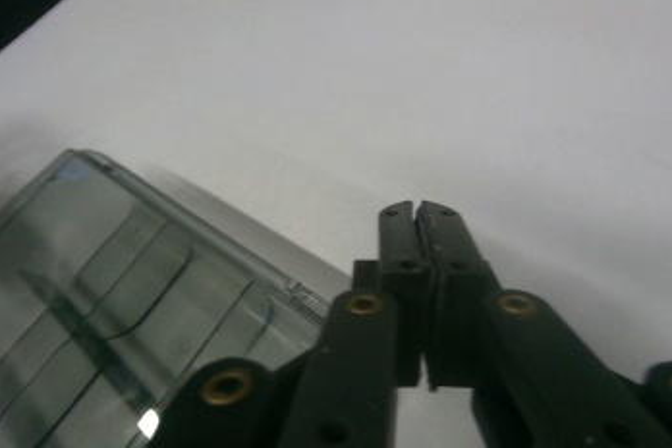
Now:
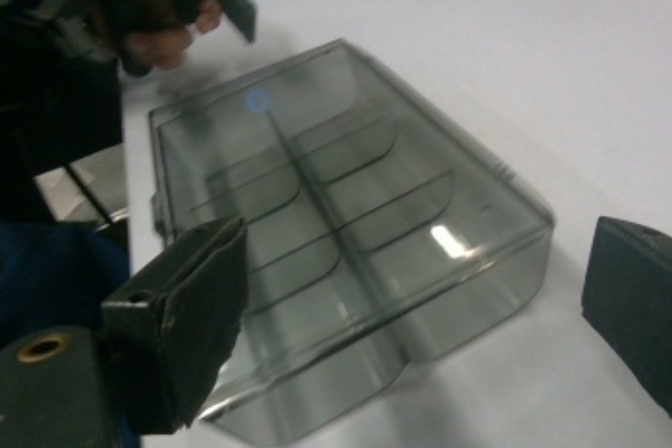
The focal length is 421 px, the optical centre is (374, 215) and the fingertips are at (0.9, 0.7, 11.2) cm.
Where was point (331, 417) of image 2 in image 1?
out of view
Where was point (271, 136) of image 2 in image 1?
[37, 304]
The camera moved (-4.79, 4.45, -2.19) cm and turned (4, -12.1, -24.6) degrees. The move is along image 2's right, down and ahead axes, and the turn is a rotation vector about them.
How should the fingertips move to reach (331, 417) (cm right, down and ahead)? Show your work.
Match in image 1: out of view, so can't triangulate
Depth by eye ≈ 15.3 cm
Right of the camera = (x - centre x) · depth / focal length = (331 - 374) · 15.3 / 421 = -1.6 cm
Down from the camera = (y - centre y) · depth / focal length = (417 - 215) · 15.3 / 421 = 7.3 cm
Offset = (right, down, depth) - fingertips = (-1.6, 7.3, 15.3) - (0.9, 0.7, 11.2) = (-2.5, 6.6, 4.1) cm
Between the fingers? no
